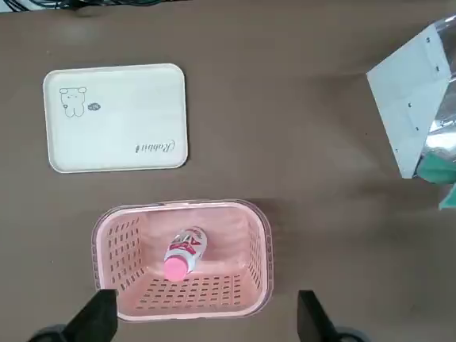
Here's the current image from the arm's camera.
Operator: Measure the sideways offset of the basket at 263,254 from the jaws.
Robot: My estimate is 6.4 centimetres to the right.
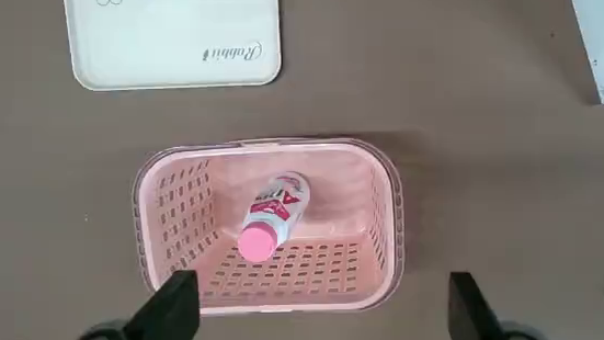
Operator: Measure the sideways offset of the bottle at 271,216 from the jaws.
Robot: My estimate is 8.2 centimetres to the left.
